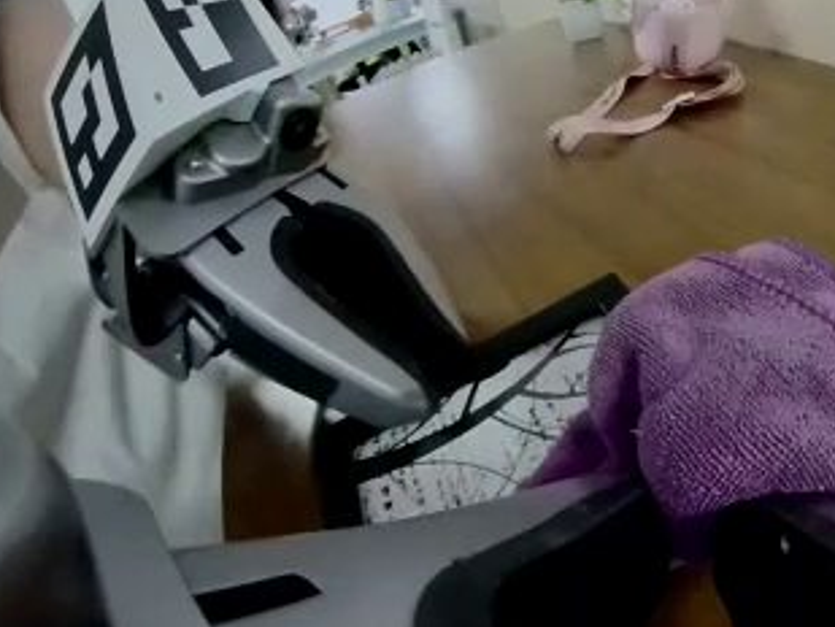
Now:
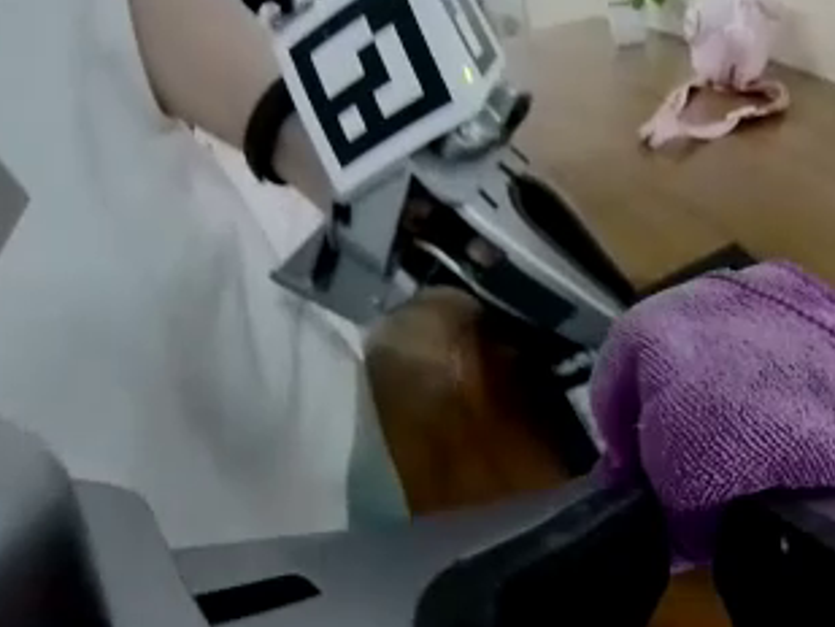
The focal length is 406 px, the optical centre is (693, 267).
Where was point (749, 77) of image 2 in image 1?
[699, 60]
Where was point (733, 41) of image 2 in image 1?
[671, 19]
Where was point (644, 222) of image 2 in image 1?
[529, 247]
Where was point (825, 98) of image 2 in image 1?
[796, 79]
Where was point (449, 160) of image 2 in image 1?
[183, 201]
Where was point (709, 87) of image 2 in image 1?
[656, 77]
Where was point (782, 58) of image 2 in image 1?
[742, 37]
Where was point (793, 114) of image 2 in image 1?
[751, 100]
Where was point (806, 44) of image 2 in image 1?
[773, 18]
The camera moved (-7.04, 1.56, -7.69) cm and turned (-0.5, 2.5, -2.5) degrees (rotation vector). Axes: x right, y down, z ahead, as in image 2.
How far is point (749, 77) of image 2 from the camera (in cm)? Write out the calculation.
Same point in image 1: (699, 60)
Lens distortion: too large to triangulate
Estimated depth ≈ 47.8 cm
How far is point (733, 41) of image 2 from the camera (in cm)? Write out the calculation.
Same point in image 1: (671, 19)
Lens distortion: too large to triangulate
Estimated depth ≈ 43.4 cm
